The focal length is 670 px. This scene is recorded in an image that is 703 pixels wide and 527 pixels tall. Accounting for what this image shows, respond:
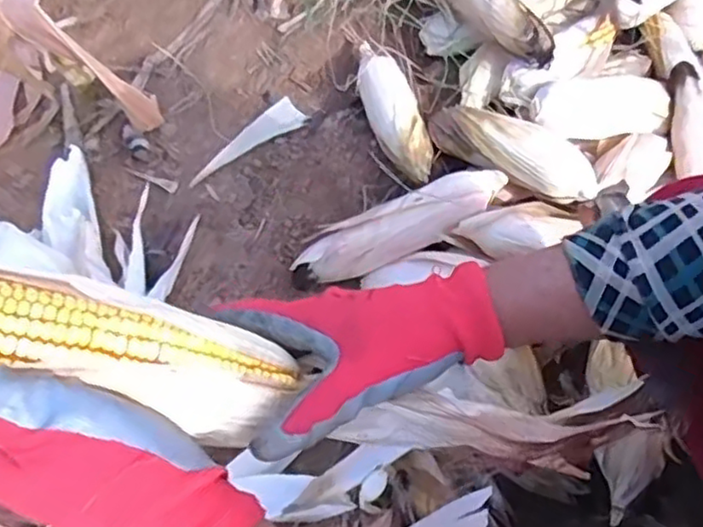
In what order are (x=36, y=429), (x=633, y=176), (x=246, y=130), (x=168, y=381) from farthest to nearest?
(x=246, y=130) → (x=633, y=176) → (x=168, y=381) → (x=36, y=429)

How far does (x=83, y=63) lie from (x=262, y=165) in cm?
23.0

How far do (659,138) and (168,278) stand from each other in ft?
2.091

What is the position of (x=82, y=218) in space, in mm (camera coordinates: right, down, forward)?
(-321, -55, 889)

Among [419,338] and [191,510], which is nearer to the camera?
[191,510]

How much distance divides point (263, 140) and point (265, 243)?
0.170 metres

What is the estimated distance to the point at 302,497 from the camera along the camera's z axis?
70.3cm

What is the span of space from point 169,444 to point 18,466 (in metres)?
0.052

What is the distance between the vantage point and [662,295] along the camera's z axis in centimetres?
33.6

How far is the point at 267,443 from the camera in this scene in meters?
0.327

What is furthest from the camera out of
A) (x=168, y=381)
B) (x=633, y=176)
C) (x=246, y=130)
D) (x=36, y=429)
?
(x=246, y=130)

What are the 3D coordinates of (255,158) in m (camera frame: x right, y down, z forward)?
(-0.122, -0.139, 0.920)

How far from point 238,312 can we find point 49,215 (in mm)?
621

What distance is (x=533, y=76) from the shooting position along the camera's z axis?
0.797 meters

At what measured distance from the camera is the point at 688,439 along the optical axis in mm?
493

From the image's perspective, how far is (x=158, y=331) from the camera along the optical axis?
12.71 inches

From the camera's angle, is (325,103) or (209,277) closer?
(209,277)

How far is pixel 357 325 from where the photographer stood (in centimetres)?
35.3

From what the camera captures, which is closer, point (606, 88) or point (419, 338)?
point (419, 338)

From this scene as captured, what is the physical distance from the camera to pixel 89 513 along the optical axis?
27.4 cm

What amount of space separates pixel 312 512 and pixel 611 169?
503mm

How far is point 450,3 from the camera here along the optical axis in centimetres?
87.5

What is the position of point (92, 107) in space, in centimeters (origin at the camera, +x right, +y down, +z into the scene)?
(-33.3, -20.6, 95.6)
